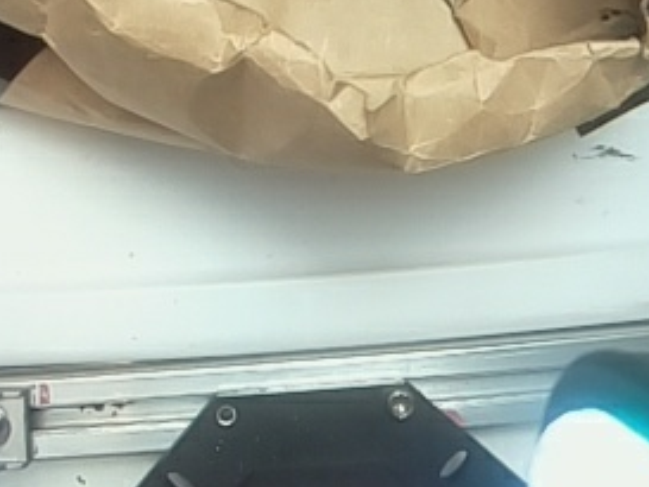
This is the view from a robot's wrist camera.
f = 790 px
Can you tell how far the surface at (640, 162) is from the camera?
=> 31 centimetres
How far from the surface at (241, 267) is the surface at (112, 248)?
=> 5 centimetres
Depth reading at the surface at (112, 248)?
=> 28 centimetres
Distance of the surface at (336, 288) from the lens?
=> 29 centimetres
What depth would a depth sensor at the camera report for the surface at (241, 267)?
=> 29 centimetres
What's the camera's distance to the surface at (407, 283)?
=> 30 centimetres
What depth does the camera see the surface at (319, 226) at?
=> 29 centimetres
